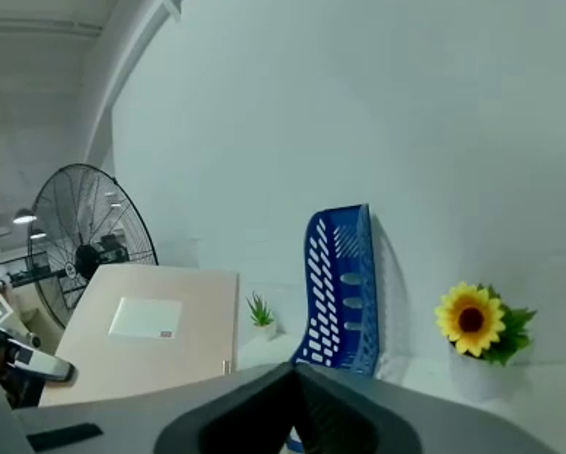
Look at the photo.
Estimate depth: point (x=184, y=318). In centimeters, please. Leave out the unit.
24.9

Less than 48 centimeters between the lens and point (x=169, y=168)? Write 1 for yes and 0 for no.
0

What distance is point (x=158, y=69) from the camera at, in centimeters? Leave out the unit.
84.5

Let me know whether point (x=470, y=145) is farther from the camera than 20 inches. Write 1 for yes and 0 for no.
0

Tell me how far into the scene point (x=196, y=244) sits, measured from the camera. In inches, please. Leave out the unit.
30.1

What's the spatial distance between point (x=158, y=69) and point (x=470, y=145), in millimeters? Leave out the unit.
1184

